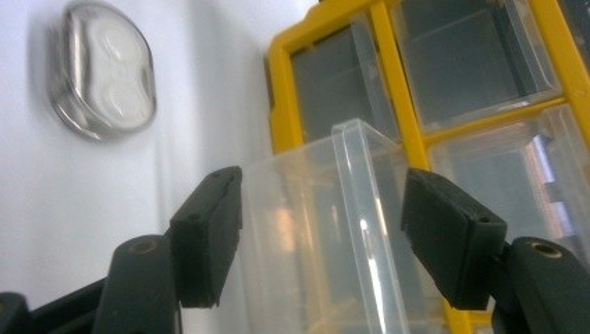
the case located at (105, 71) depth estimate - 5.3 inches
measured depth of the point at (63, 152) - 5.0 inches
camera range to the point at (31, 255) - 4.3 inches
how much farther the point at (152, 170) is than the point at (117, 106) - 1.0 inches
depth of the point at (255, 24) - 11.8 inches
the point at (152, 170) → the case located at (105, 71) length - 2.1 inches
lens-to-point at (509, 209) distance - 7.5 inches
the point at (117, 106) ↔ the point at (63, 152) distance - 1.1 inches
